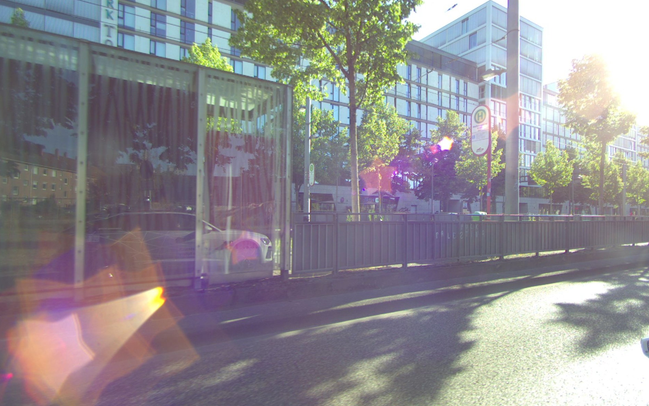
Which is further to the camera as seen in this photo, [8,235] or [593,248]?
[593,248]

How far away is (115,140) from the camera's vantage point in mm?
3947

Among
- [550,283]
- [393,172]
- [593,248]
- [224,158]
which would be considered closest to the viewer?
[224,158]

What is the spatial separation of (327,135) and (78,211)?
1118 inches

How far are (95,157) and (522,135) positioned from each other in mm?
78690

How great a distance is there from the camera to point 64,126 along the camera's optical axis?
369 cm

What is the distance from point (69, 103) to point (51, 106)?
6.5 inches

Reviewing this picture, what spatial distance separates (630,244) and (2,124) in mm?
14926

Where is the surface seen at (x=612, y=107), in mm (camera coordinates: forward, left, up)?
(10007, -8592, 2741)

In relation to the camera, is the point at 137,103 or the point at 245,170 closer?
the point at 137,103

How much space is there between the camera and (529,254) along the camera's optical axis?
778cm

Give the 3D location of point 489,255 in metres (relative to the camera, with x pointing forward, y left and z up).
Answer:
(7.34, -3.60, -1.09)

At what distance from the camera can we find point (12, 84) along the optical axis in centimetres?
348

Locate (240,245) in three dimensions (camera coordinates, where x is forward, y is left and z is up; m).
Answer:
(4.65, 1.16, -0.56)

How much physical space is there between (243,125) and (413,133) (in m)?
33.2

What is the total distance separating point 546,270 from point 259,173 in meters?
6.30

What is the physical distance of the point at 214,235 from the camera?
450cm

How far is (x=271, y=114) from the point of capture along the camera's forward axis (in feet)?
16.6

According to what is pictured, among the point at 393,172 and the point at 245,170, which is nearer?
the point at 245,170

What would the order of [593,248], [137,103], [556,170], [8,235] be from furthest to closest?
1. [556,170]
2. [593,248]
3. [137,103]
4. [8,235]

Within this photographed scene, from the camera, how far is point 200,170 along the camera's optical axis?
14.3 ft

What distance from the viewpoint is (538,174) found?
30.9 meters

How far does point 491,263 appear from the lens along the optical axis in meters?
7.03
